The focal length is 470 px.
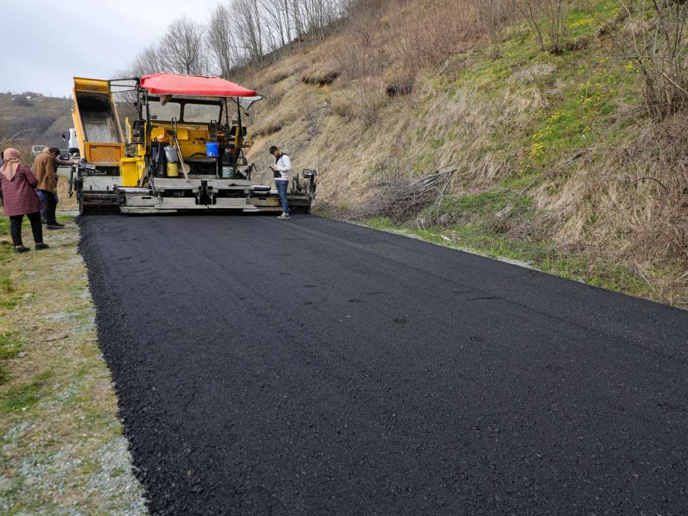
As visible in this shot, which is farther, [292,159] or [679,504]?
[292,159]

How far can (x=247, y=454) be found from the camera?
2363 mm

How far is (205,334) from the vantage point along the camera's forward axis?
3801 mm

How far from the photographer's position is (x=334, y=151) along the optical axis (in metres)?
17.2

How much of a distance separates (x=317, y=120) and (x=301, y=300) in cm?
1729

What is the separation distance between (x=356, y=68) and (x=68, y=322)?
54.6 ft

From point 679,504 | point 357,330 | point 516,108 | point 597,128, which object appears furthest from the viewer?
point 516,108

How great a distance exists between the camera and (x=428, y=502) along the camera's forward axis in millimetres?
2058

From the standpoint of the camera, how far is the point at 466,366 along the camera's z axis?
10.9 ft

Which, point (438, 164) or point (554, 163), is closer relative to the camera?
point (554, 163)

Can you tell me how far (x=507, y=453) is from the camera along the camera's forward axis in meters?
2.38

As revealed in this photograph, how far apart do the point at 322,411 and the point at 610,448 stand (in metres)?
1.57

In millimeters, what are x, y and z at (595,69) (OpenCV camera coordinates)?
(5658, -4246, 10413)

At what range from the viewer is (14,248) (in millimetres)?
7150

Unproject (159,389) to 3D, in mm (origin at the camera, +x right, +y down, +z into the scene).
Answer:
(-1149, 821, 2961)

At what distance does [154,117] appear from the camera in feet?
37.8

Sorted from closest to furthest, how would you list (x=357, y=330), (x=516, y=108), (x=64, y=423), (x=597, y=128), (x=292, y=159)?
(x=64, y=423), (x=357, y=330), (x=597, y=128), (x=516, y=108), (x=292, y=159)

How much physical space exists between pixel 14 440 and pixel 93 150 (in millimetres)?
15063

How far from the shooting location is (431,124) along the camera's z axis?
13.2m

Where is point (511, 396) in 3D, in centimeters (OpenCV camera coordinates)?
(106, 87, 293)

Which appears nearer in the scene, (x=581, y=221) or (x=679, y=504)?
(x=679, y=504)

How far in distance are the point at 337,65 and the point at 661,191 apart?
696 inches

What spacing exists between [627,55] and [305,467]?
390 inches
